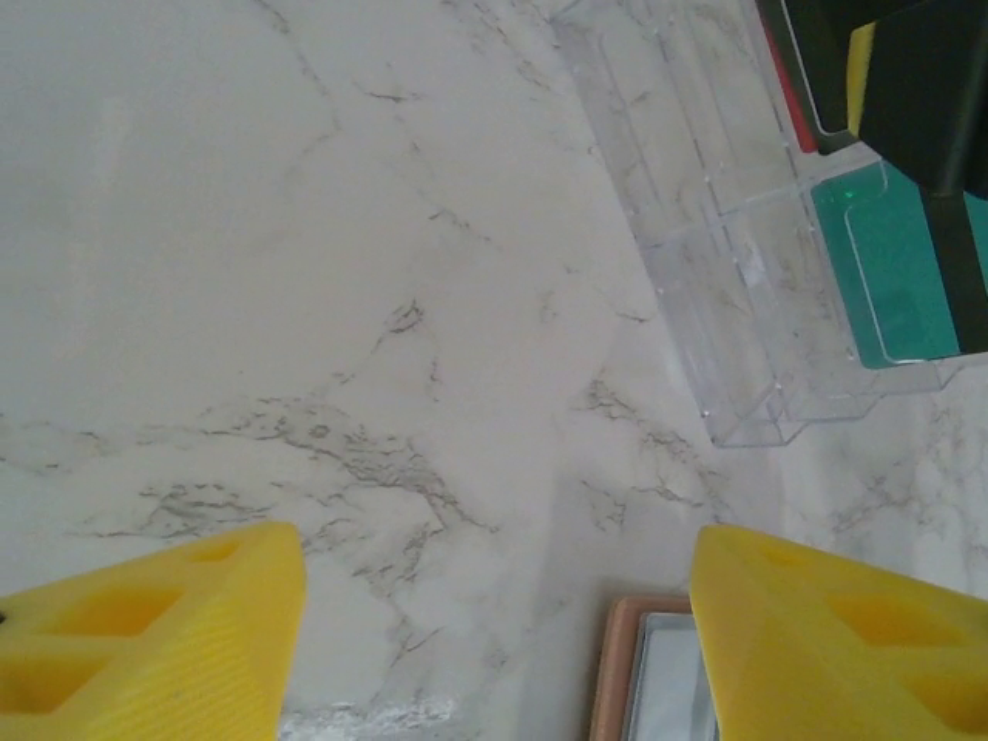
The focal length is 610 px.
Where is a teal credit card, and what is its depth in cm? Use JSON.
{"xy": [869, 209], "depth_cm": 23.9}
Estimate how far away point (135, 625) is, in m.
0.073
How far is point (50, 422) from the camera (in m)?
0.139
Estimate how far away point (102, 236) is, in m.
0.147
